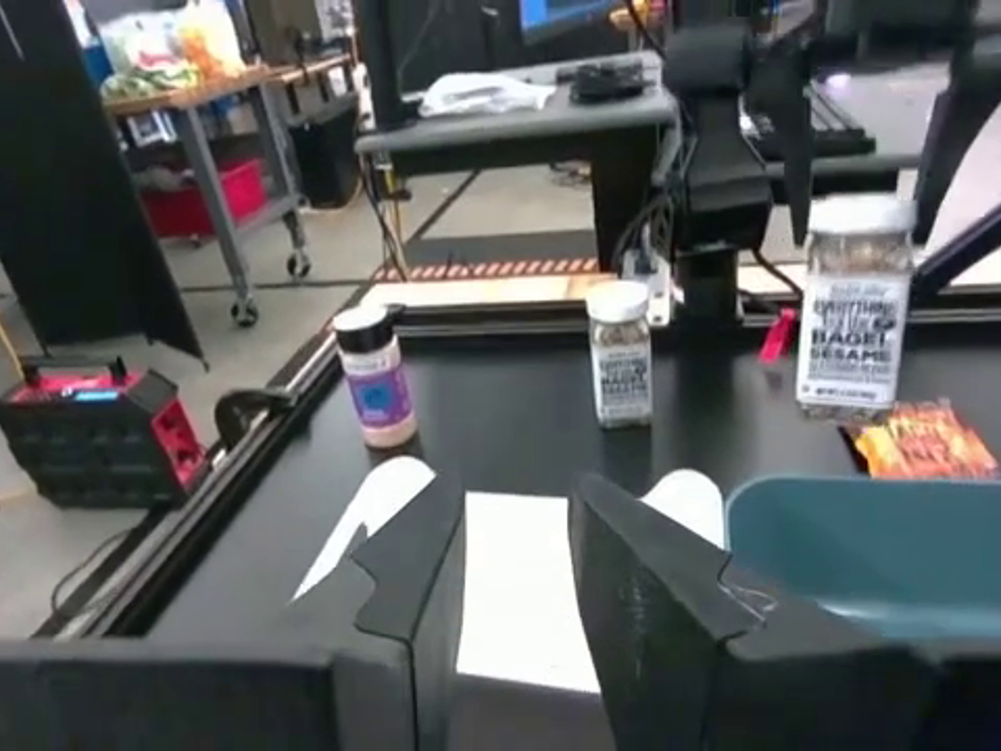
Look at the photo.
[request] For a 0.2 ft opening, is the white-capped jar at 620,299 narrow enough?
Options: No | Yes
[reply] Yes
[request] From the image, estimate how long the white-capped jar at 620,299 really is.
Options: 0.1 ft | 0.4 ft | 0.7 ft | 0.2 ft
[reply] 0.4 ft
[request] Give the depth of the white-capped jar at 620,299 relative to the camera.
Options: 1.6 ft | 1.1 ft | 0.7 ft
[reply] 1.6 ft
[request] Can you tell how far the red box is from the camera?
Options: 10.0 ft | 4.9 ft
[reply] 10.0 ft
